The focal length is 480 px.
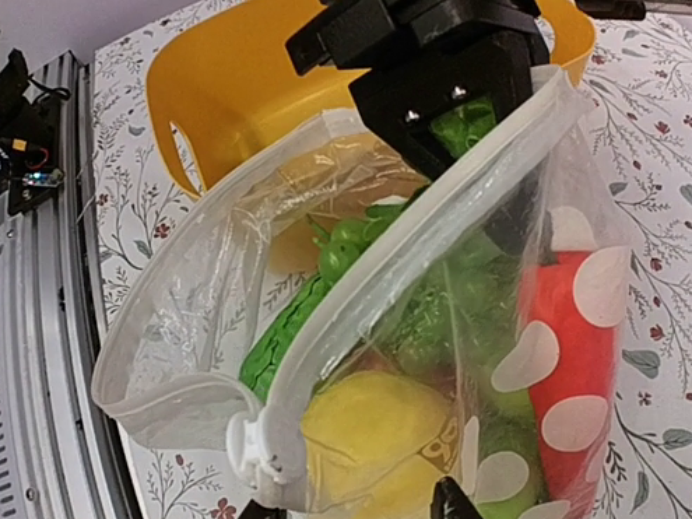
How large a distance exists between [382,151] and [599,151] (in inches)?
10.24

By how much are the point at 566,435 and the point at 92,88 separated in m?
0.63

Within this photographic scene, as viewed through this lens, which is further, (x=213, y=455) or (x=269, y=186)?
(x=213, y=455)

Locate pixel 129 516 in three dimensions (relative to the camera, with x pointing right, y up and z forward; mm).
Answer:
(-154, -182, 280)

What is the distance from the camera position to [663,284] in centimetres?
30.0

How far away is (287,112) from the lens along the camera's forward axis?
1.416 feet

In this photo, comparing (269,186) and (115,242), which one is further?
(115,242)

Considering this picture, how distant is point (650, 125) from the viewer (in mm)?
372

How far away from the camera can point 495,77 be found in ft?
0.46

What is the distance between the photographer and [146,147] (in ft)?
1.48

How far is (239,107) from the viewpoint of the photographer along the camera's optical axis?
0.41 meters

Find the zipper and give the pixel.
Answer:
(432,251)

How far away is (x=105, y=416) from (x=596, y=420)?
32.6 cm

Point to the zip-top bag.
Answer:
[202,284]

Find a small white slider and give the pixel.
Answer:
(256, 451)

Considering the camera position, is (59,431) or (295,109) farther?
(295,109)

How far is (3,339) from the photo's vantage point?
36.5 centimetres

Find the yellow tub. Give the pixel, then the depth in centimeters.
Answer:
(249, 74), 39.9 centimeters

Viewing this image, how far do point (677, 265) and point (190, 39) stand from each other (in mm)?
423

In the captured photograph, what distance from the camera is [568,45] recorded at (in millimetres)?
309

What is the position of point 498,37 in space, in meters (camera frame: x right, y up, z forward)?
(0.048, 0.070, 0.134)
